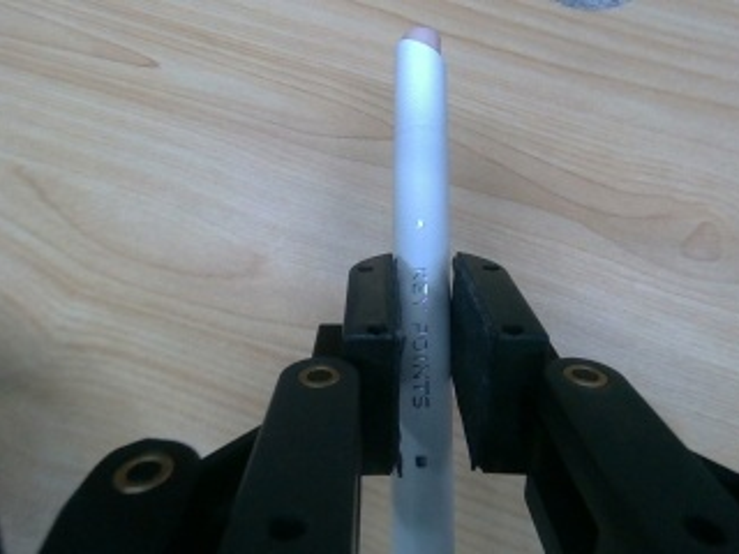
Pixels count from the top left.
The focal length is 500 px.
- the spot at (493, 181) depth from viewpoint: 169 mm.
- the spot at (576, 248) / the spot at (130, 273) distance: 144 mm.
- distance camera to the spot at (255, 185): 172 mm.
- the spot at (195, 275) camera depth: 162 mm.
